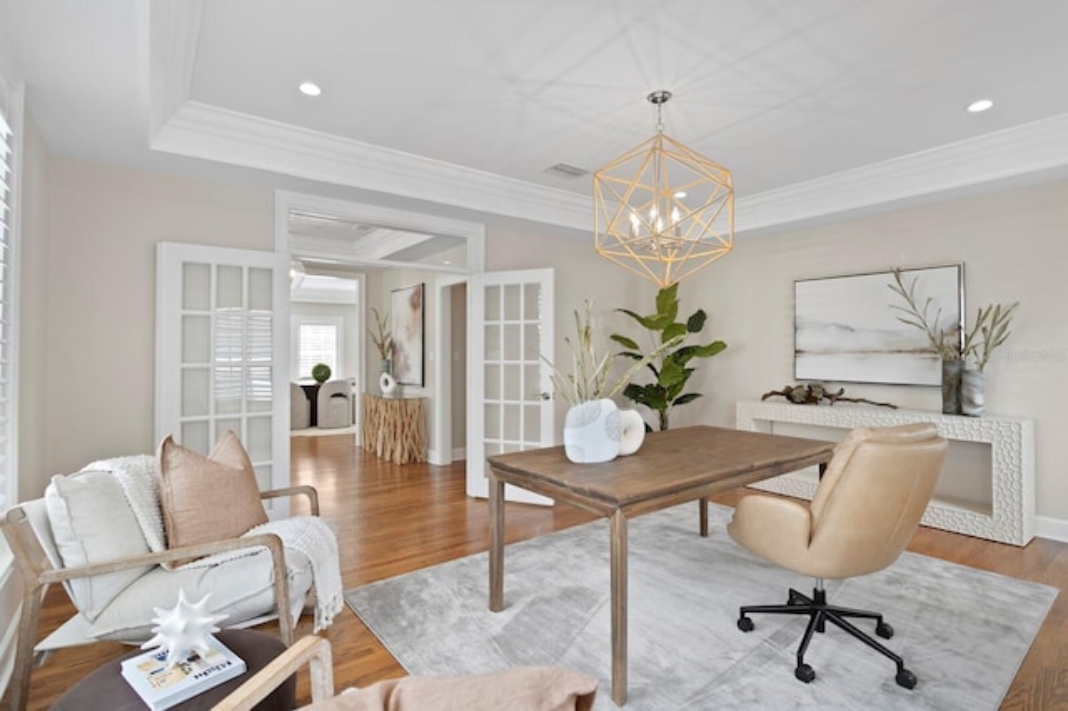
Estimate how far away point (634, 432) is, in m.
2.566
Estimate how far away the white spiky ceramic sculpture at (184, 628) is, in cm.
134.9
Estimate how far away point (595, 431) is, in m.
2.400
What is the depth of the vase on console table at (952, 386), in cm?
375.0
